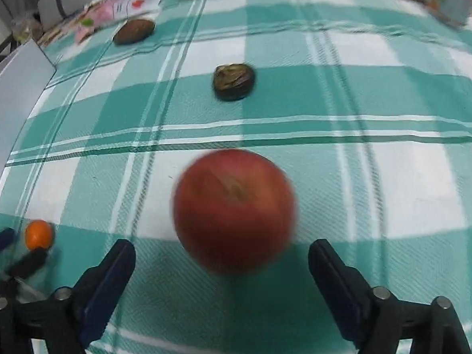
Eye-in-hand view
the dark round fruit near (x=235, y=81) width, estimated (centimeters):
3.9
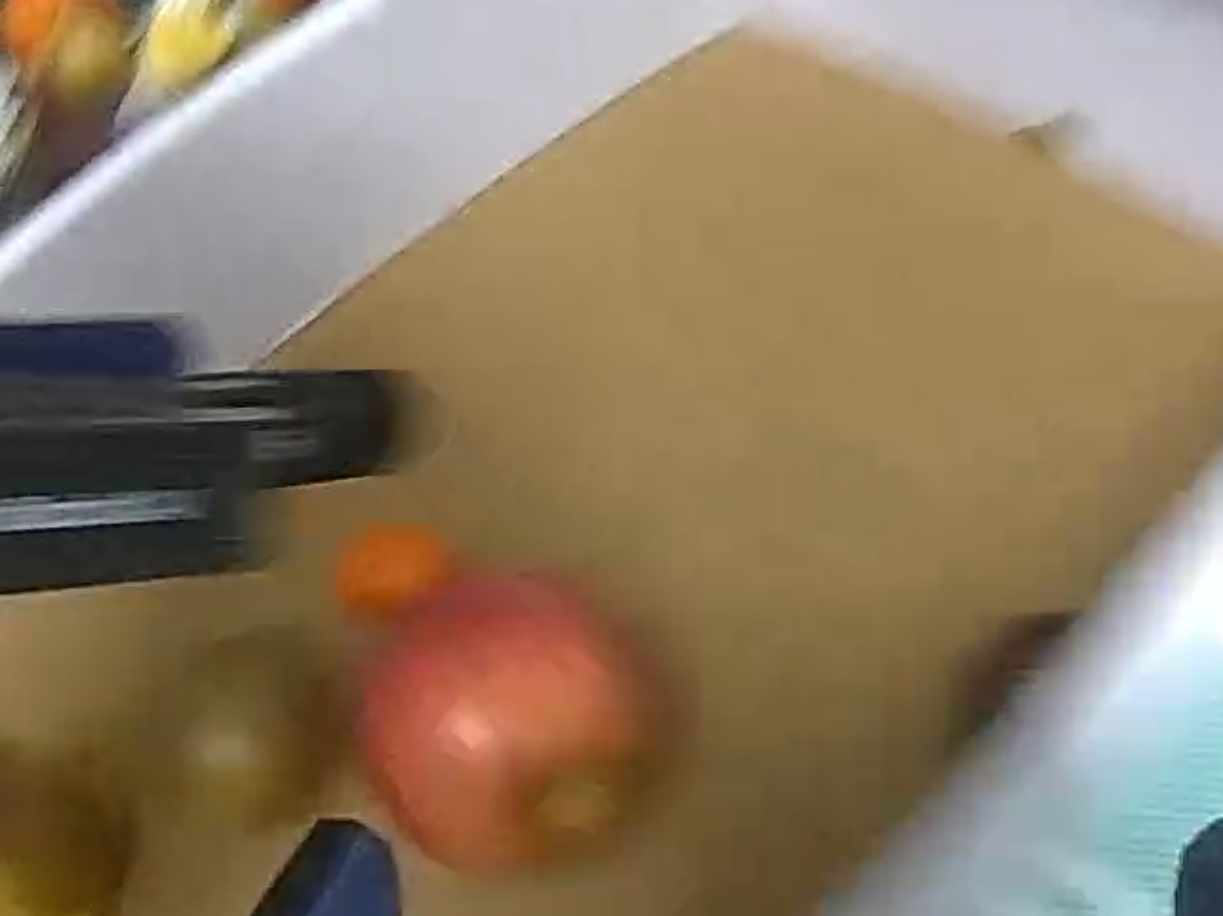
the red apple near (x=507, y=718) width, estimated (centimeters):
6.5
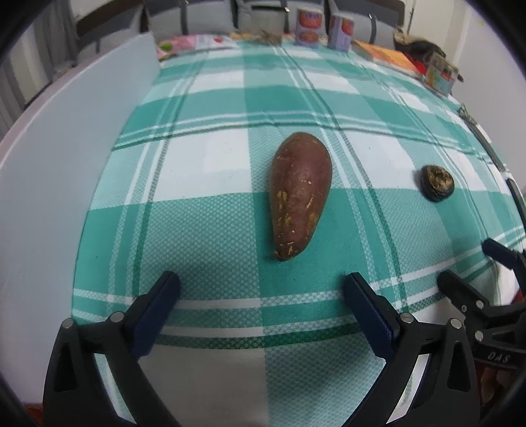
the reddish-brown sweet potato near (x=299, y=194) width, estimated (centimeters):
3.3
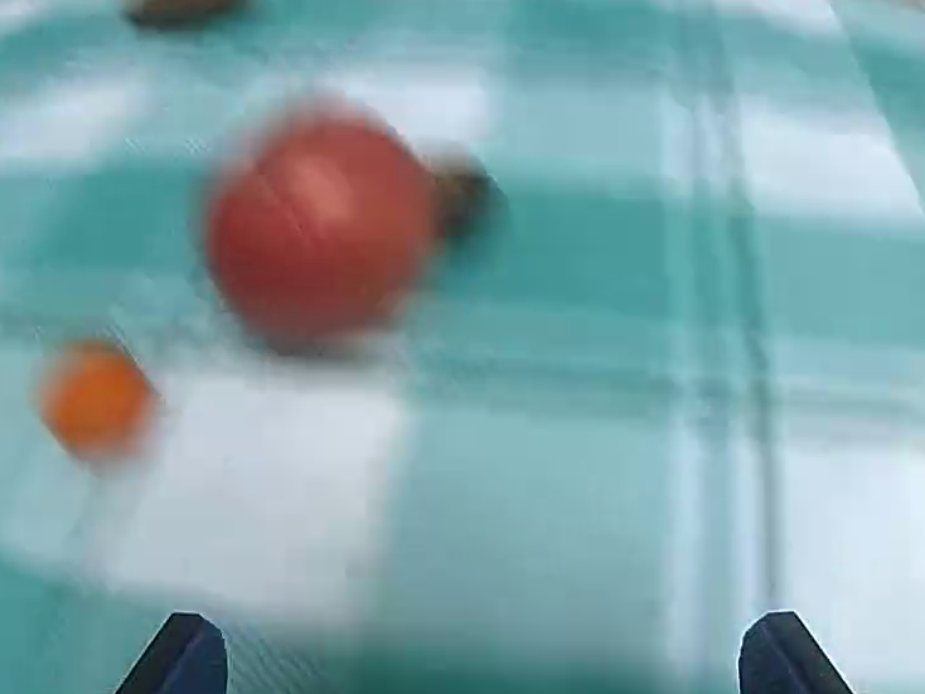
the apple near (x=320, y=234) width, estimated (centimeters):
6.4
